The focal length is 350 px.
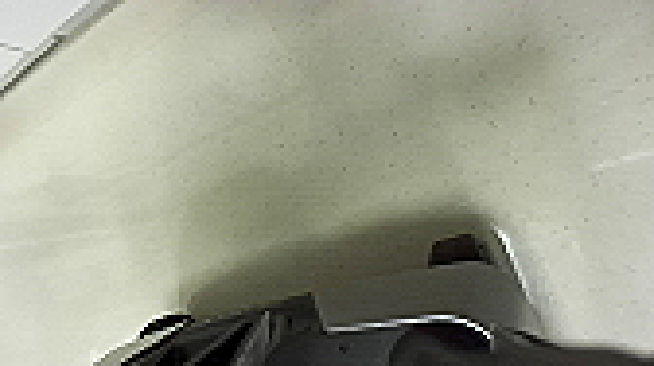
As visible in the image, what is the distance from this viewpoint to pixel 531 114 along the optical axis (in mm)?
500

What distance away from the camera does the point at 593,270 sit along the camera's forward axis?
1.533 feet

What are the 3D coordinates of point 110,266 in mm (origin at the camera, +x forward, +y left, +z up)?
(873, 536, -209)

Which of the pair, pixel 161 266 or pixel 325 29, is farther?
pixel 161 266

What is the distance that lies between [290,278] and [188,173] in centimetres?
32.2

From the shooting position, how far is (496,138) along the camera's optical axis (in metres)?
0.518

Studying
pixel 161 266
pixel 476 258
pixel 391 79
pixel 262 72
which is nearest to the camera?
pixel 476 258

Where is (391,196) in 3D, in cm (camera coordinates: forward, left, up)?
(58.2, -10.8, -2.3)

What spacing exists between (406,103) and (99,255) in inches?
32.95

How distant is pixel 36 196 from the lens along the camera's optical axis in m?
1.001

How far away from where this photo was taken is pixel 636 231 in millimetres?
449

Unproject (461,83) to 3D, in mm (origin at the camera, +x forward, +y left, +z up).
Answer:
(538, -207, 152)

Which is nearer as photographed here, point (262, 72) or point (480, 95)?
point (480, 95)

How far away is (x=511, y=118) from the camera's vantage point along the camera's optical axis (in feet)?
1.672

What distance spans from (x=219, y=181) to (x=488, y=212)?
0.508 m

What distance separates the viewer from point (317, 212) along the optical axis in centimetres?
63.7

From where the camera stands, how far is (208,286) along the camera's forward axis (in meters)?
0.745

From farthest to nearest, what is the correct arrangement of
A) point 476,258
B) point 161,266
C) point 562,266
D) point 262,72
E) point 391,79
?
point 161,266
point 262,72
point 391,79
point 562,266
point 476,258

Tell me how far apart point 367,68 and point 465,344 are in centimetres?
45.9

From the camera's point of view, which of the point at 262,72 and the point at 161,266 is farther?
the point at 161,266

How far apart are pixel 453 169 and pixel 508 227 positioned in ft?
0.375

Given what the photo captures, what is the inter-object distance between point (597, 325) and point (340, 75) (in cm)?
52.7

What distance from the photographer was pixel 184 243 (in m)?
0.770
